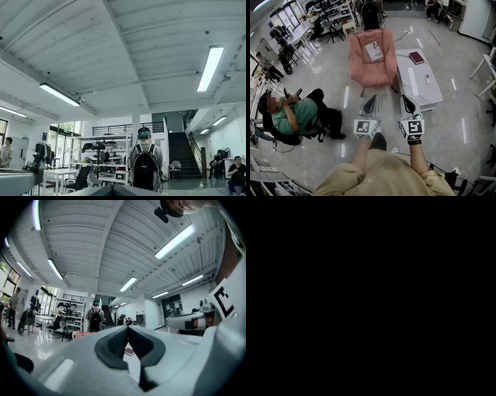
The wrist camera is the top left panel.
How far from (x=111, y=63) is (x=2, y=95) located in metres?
3.420

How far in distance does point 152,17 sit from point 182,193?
3.877 meters

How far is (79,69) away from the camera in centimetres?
248.9

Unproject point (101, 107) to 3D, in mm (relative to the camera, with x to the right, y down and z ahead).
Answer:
(-703, 300, 4227)

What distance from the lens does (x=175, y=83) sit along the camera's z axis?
9.725 ft

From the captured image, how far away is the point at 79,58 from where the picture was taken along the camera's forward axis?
221.8 cm

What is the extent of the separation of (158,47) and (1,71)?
319.3 centimetres

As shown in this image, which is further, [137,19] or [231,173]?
[231,173]

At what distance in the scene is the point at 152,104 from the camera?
3.969 metres

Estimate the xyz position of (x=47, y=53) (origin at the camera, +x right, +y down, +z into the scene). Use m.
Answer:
(-1.258, -0.800, 2.019)

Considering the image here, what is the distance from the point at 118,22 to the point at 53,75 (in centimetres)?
175.5

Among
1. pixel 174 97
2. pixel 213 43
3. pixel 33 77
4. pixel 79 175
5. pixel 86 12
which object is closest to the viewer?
pixel 86 12

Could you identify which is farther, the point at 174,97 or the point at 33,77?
the point at 174,97

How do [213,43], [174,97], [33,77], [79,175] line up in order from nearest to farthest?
[213,43] → [33,77] → [79,175] → [174,97]

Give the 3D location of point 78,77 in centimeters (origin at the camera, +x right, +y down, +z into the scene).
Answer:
(-94.2, -45.7, 271.5)

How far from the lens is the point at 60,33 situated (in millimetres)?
1725

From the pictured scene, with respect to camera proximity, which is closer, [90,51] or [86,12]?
[86,12]

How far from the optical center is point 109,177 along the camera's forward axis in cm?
311.5

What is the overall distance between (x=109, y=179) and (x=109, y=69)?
2700 millimetres

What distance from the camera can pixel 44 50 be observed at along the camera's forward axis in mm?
1947

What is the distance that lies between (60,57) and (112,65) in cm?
94.4

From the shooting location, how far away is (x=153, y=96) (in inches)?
139.01

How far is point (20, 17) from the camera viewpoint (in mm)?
1354
